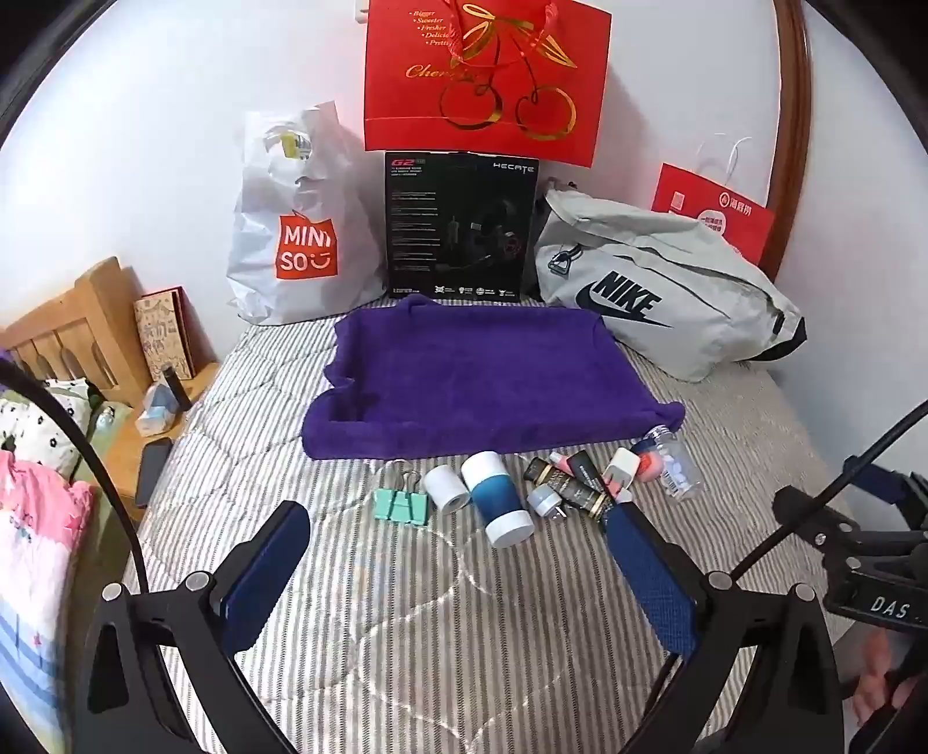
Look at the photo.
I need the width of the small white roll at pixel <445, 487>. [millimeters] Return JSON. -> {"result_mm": 29}
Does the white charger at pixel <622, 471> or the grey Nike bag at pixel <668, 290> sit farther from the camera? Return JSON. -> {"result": "grey Nike bag"}
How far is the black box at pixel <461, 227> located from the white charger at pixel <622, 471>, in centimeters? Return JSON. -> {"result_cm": 38}
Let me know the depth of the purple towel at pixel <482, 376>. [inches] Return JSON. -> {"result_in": 16}
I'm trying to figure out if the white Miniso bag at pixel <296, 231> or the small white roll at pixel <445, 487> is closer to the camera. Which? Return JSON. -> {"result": "small white roll"}
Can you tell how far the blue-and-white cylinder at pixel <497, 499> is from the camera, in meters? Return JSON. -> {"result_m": 0.26}
